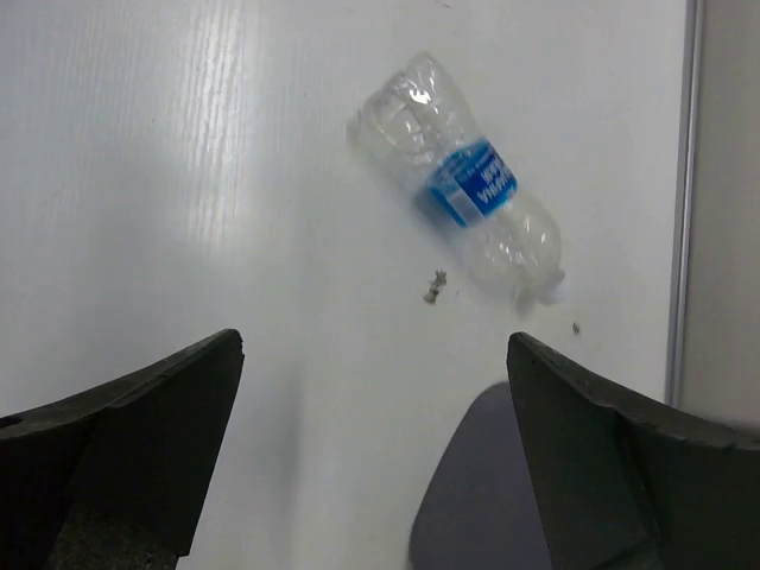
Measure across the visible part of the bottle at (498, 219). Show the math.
Actual span ≈ 23.9 cm
Opposite edges: (382, 88), (563, 291)
Span in the image = √((563 − 382)² + (291 − 88)²) = 272 px
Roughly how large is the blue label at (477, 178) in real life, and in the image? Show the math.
Actual span ≈ 5.3 cm
Opposite edges: (443, 204), (502, 160)
Span in the image = √((502 − 443)² + (204 − 160)²) = 74 px
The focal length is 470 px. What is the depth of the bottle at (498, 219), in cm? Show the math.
Depth = focal length × actual span / span in the image = 470 × 23.9 / 272 = 41.3 cm
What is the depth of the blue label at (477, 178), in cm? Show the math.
Depth = focal length × actual span / span in the image = 470 × 5.3 / 74 = 33.7 cm
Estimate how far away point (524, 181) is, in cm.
42.7
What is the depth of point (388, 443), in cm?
37.0
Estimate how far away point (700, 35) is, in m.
0.541
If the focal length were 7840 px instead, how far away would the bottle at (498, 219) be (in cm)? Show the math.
Depth = focal length × actual span / span in the image = 7840 × 23.9 / 272 = 688.9 cm
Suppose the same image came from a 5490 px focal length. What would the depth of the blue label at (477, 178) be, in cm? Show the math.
Depth = focal length × actual span / span in the image = 5490 × 5.3 / 74 = 393.2 cm
